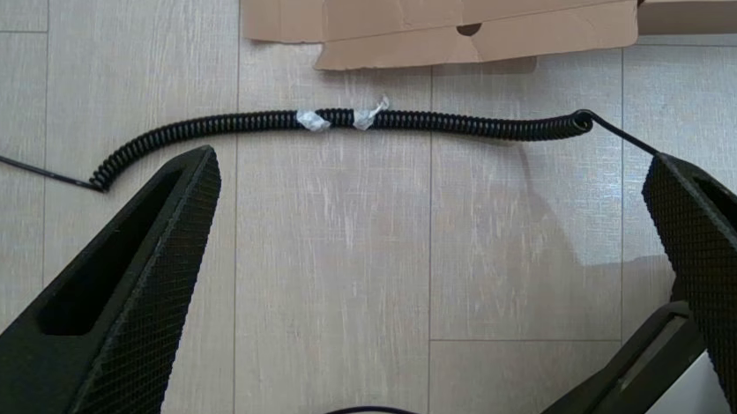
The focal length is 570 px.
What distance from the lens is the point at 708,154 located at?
1.972 feet

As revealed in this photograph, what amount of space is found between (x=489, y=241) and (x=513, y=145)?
0.11m

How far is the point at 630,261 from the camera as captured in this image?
1.990 ft

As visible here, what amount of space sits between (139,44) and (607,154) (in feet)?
1.71

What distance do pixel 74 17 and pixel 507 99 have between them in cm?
47.8

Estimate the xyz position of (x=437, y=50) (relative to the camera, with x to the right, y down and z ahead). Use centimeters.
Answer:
(6.8, -15.5, 55.8)

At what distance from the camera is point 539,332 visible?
61.0 cm

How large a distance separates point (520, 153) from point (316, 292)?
265 mm

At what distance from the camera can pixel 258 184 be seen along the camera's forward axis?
0.62 metres

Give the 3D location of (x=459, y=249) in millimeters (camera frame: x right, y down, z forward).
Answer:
(98, 45, 613)

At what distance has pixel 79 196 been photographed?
627 millimetres

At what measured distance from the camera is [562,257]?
609mm

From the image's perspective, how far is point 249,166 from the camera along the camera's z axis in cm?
61.9

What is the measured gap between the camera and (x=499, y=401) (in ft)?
2.01

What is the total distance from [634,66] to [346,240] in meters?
0.36

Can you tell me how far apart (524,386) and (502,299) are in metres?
0.10

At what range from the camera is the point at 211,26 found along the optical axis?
61.8 centimetres

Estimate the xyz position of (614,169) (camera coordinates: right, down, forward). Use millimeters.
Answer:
(265, -41, 605)
